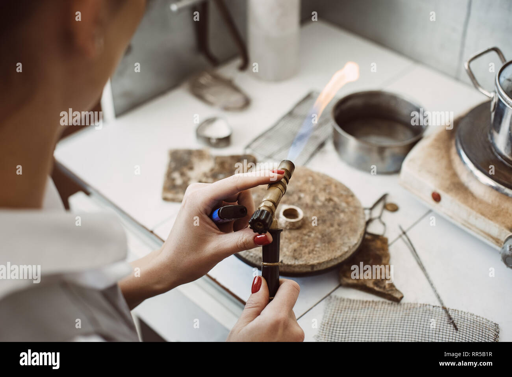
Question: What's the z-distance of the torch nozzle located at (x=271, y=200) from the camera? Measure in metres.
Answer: That's 0.729 m.

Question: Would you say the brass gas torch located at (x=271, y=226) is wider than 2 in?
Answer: no

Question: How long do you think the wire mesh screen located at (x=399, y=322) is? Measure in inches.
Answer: I'd put the wire mesh screen located at (x=399, y=322) at 7.9 in.

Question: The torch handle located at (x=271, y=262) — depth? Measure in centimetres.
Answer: That's 76.9 cm.

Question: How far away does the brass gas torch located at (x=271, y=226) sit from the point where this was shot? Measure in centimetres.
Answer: Close to 74.5 cm.

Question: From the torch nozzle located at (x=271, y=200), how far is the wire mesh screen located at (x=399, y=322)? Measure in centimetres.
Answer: About 23.2 cm apart.

